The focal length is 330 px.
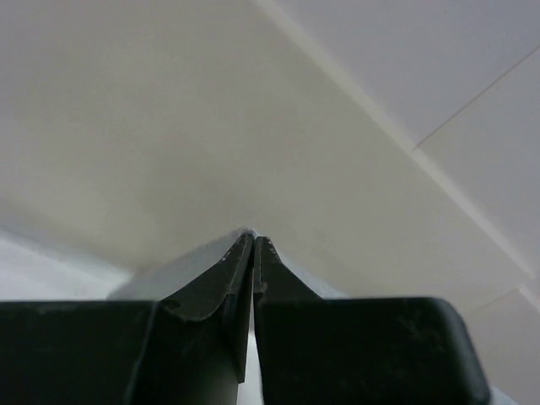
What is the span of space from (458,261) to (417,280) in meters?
0.09

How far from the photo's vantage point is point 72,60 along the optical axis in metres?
0.41

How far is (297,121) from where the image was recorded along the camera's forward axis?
0.48 meters

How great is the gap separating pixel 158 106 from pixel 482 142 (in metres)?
0.50

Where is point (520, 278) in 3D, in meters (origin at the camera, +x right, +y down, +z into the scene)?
(0.584, 0.161, 0.741)

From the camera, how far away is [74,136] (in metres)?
0.48

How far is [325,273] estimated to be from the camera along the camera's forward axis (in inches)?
27.68

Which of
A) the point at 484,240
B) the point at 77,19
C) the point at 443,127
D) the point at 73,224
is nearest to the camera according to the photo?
the point at 77,19

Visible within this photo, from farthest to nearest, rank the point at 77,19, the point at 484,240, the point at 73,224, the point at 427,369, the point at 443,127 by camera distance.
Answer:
the point at 484,240
the point at 73,224
the point at 443,127
the point at 77,19
the point at 427,369

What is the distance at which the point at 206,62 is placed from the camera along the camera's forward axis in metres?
0.42

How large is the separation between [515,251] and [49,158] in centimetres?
89.4

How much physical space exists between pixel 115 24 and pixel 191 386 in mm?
447

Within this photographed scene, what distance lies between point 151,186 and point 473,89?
1.666 ft

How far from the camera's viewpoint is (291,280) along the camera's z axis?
0.302ft

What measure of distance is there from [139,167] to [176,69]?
0.17 meters

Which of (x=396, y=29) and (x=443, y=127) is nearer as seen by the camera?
(x=396, y=29)

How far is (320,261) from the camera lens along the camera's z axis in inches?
26.66

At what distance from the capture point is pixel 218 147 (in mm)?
498

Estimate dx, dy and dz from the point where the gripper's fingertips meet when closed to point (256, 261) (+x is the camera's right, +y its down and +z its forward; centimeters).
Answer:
(0.2, 0.2, -3.9)

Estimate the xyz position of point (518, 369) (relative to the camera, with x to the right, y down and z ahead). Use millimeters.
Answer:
(565, 359, 724)

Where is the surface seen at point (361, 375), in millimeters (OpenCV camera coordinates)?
(9, 15, 29)

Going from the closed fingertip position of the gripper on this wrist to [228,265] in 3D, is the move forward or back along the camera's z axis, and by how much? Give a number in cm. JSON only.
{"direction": "back", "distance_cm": 4.5}

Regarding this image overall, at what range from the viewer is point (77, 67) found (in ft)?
1.37

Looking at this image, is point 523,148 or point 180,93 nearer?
point 180,93

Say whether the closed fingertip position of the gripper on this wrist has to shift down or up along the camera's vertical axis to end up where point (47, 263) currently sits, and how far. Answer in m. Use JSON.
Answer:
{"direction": "down", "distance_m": 0.081}

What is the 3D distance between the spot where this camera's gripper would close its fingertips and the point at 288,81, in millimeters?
345
